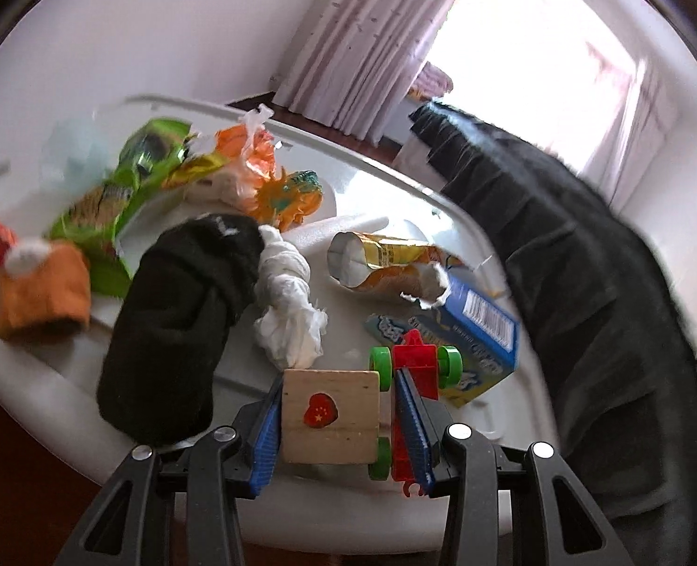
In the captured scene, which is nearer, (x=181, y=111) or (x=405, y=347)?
(x=405, y=347)

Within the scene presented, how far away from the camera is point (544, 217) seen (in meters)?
0.33

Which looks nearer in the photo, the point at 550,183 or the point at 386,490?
the point at 386,490

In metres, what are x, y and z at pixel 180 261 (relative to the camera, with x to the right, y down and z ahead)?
(-0.061, -0.009, 0.093)

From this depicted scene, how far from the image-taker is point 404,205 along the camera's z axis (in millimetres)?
355

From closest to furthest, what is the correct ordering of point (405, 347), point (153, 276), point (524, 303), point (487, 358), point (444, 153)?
point (153, 276)
point (405, 347)
point (487, 358)
point (524, 303)
point (444, 153)

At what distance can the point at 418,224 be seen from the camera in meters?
0.34

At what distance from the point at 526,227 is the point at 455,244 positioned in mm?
126

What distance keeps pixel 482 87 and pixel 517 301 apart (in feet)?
7.60

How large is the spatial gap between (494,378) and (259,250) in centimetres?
14.0

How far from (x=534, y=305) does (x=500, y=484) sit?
314mm

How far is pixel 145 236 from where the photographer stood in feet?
0.50

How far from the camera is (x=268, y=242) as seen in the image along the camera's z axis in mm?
155

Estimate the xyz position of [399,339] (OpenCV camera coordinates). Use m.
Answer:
(0.030, 0.034, 0.169)

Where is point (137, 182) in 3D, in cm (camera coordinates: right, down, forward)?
(-11.1, -5.7, 11.7)

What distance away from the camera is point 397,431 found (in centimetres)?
9.9

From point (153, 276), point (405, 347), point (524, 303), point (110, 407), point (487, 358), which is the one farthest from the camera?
point (524, 303)

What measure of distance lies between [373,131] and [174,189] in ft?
6.39

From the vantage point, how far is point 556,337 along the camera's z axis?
0.25 m

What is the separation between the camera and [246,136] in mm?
199

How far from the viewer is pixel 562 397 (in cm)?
20.5

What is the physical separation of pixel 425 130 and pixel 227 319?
3.333 ft

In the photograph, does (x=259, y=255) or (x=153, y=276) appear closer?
(x=153, y=276)
